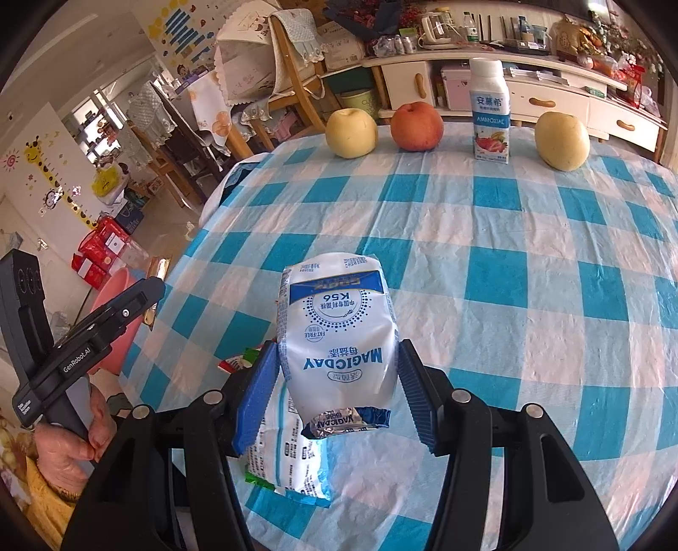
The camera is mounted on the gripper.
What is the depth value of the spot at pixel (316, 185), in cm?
36.2 cm
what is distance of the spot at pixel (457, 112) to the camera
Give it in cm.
103.1 cm
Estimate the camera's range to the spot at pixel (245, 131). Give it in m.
1.363 m
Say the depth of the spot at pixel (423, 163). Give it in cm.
30.9 cm
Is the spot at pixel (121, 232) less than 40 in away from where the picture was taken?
no
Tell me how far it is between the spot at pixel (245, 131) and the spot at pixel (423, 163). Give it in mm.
1489 mm
